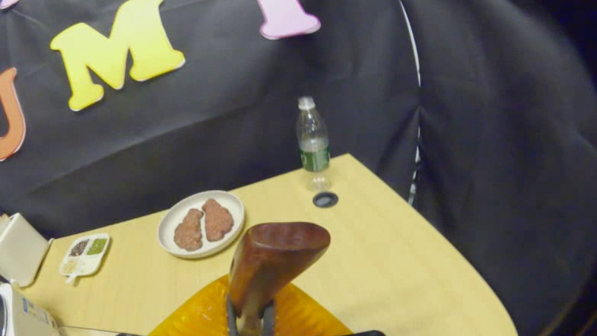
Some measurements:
Find the depth of the surface at x=101, y=45.
approximately 41.4 centimeters

Tell me the distance from the viewpoint to the surface at x=182, y=149.
approximately 60.0 centimeters

Less than 200 centimeters between the lens and the surface at x=255, y=115? True or false?
true

is the surface at x=211, y=232 behind the surface at x=265, y=250 depth-wise
True or false?
true

So how far away from us is the surface at x=244, y=203 in this picture?
approximately 54.0 centimeters

